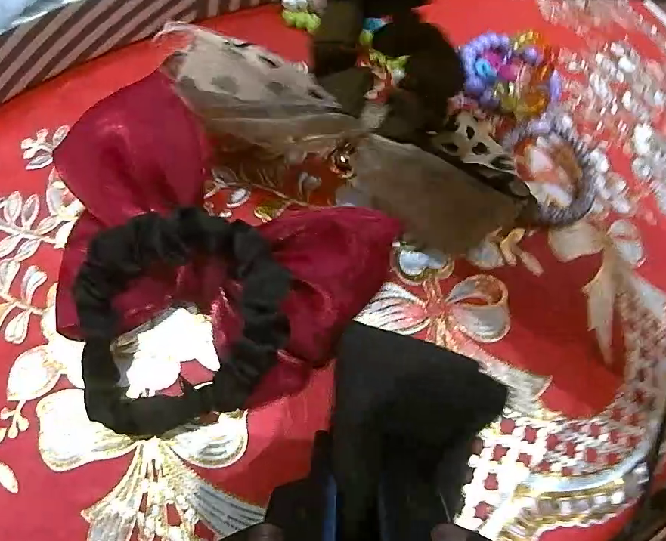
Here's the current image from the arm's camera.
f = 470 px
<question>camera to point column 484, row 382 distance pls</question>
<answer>It's 135 millimetres away.</answer>
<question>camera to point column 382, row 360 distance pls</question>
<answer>It's 130 millimetres away.</answer>
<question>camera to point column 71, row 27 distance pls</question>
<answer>It's 148 millimetres away.</answer>
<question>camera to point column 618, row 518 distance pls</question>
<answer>It's 139 millimetres away.</answer>
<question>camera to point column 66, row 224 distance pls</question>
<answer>It's 143 millimetres away.</answer>
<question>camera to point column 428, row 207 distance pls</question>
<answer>It's 152 millimetres away.</answer>
